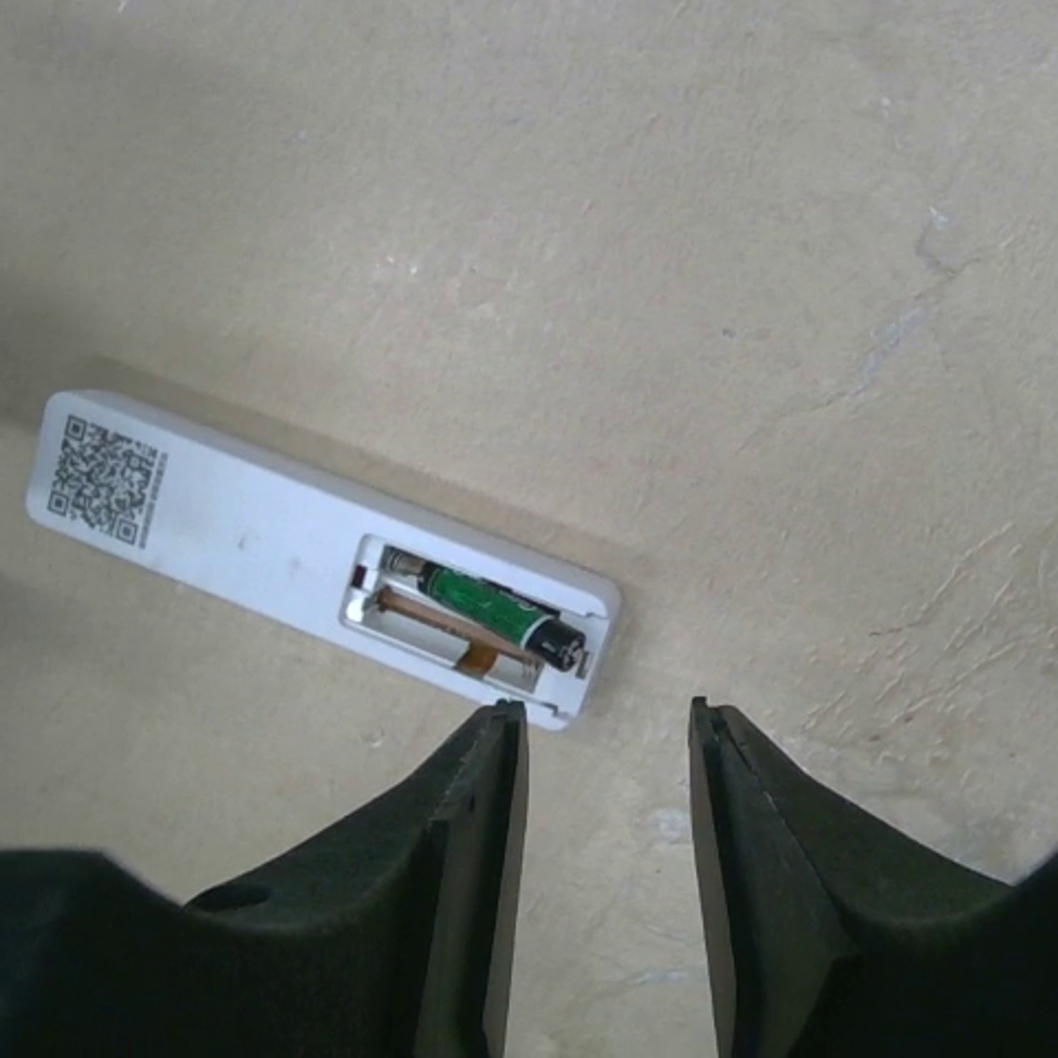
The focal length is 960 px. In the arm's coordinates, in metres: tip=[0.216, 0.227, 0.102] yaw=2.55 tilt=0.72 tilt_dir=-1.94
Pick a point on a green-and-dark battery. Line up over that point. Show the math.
Green-and-dark battery: at (499, 602)
Spot straight below the gripper: (680, 608)
Offset right in the picture ≈ -0.039 m
Offset up in the picture ≈ 0.004 m
Picture right, in the arm's axes = (cos(yaw), sin(yaw)) = (cos(2.55), sin(2.55)) = (-0.830, 0.558)
Picture up, in the arm's axes = (-sin(yaw), cos(yaw)) = (-0.558, -0.830)
Move = offset right × picture right + offset up × picture up = -0.039 × (-0.830, 0.558) + 0.004 × (-0.558, -0.830) = (0.030, -0.025) m
New position = tip + move = (0.216, 0.227) + (0.030, -0.025) = (0.246, 0.202) m
Distance to move = √(0.030² + (-0.025)²) = 0.039 m
Lined up to begin with (within 0.02 m)? 0.039 ≥ 0.02, so no
